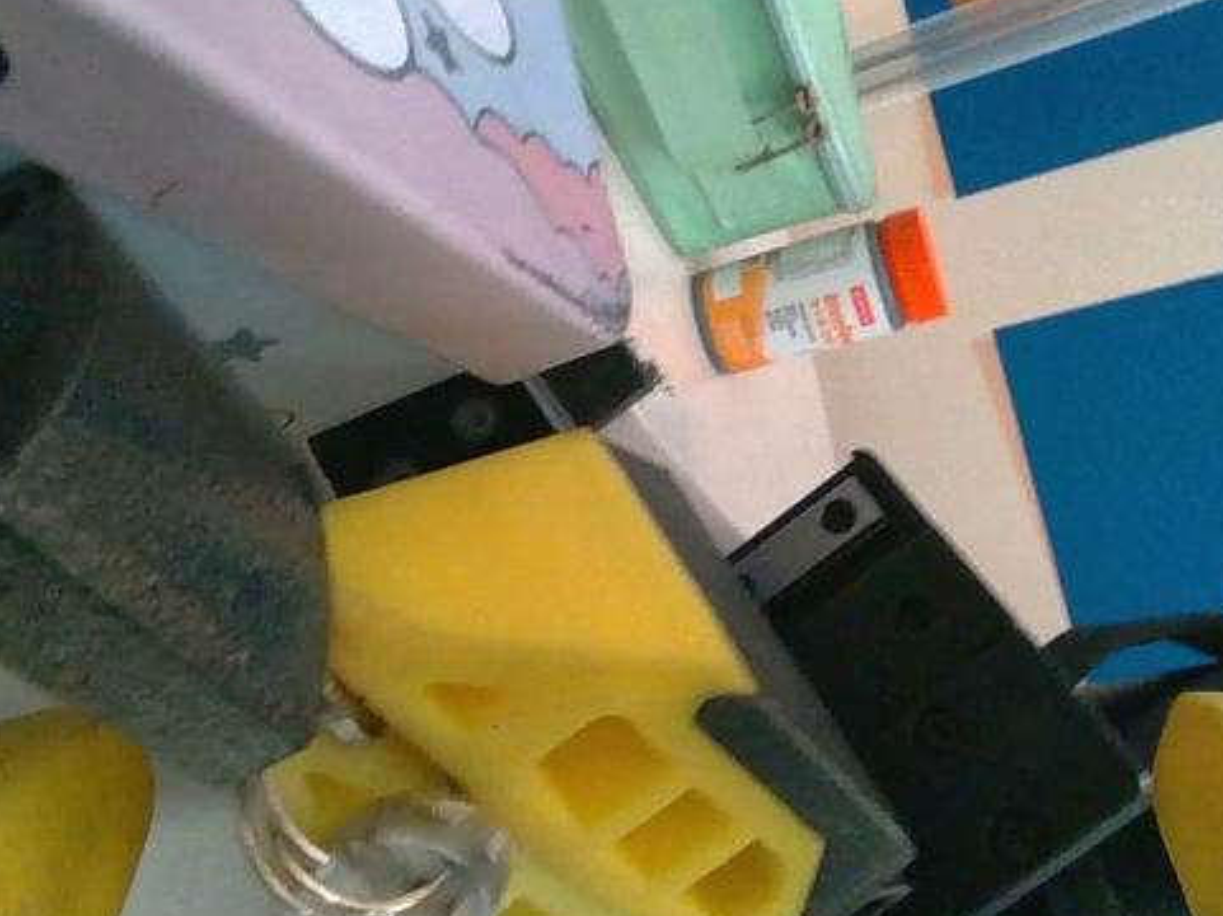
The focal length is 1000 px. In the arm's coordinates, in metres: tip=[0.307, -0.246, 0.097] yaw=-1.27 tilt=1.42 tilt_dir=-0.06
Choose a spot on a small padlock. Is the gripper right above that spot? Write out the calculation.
Small padlock: pixel (97, 494)
Spot straight below the gripper: (648, 749)
Offset right in the image ≈ -0.058 m
Offset up in the image ≈ -0.006 m (as if seen from straight overhead; perspective puts the point's pixel above the landing spot)
Image right, in the arm's axes = (cos(yaw), sin(yaw)) = (cos(-1.27), sin(-1.27)) = (0.296, -0.955)
Image up, in the arm's axes = (-sin(yaw), cos(yaw)) = (0.955, 0.296)
Move = offset right × image right + offset up × image up = -0.058 × (0.296, -0.955) + (-0.006) × (0.955, 0.296) = (-0.023, 0.054) m
Target = tip + move = (0.307, -0.246) + (-0.023, 0.054) = (0.284, -0.192) m
Length of the move = √((-0.023)² + 0.054²) = 0.059 m
Lined up (within 0.02 m)? 0.059 ≥ 0.02, so no
